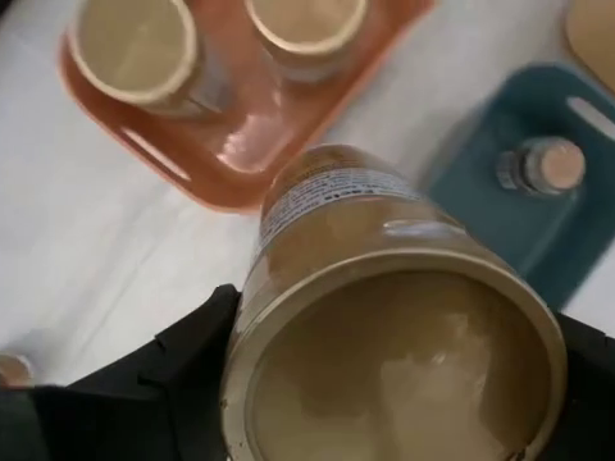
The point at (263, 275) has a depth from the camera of 7.7cm.
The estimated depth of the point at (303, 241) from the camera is 7.7cm.
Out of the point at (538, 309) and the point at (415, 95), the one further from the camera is the point at (415, 95).
